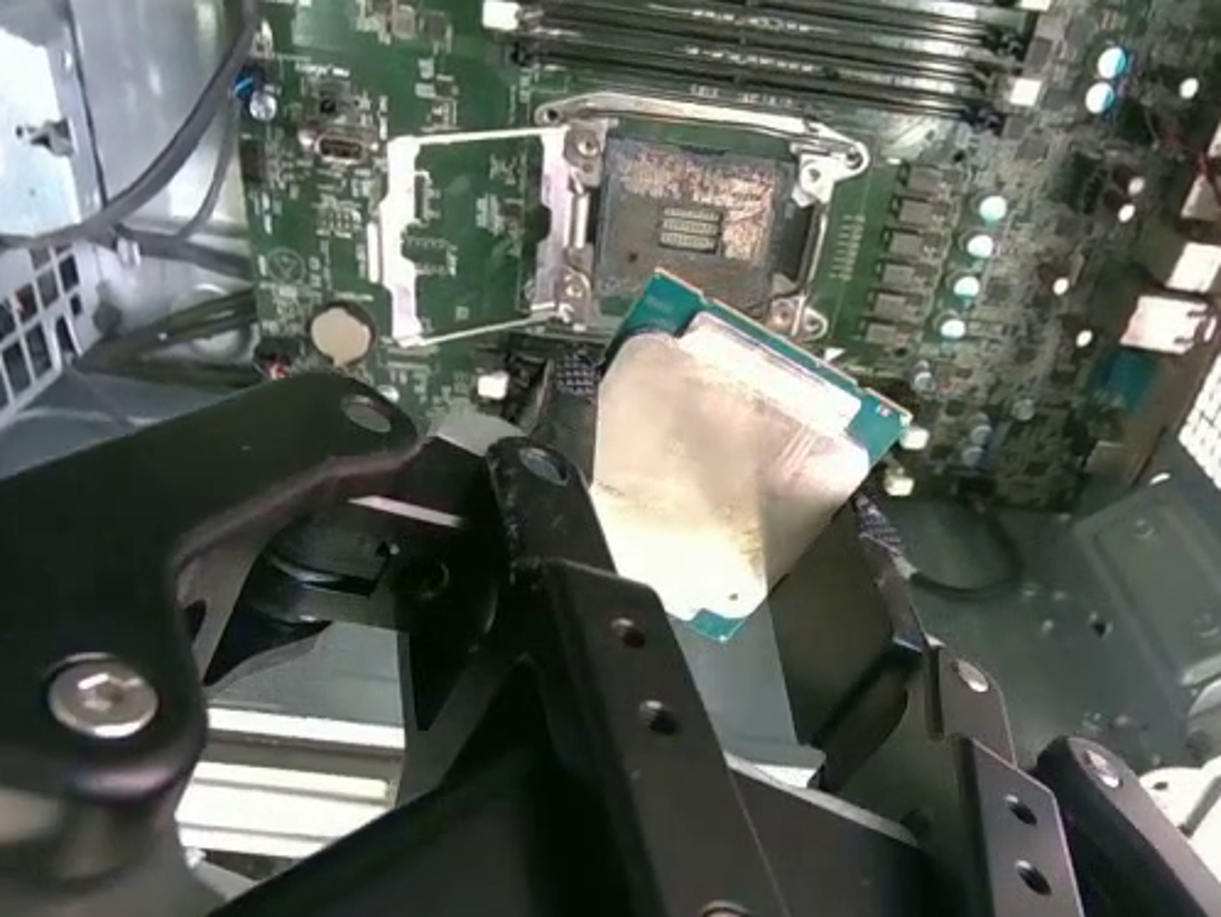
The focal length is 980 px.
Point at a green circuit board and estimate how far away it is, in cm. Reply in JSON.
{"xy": [964, 263], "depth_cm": 31.7}
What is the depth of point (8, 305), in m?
0.295
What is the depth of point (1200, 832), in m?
0.254
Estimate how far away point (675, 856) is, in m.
0.066
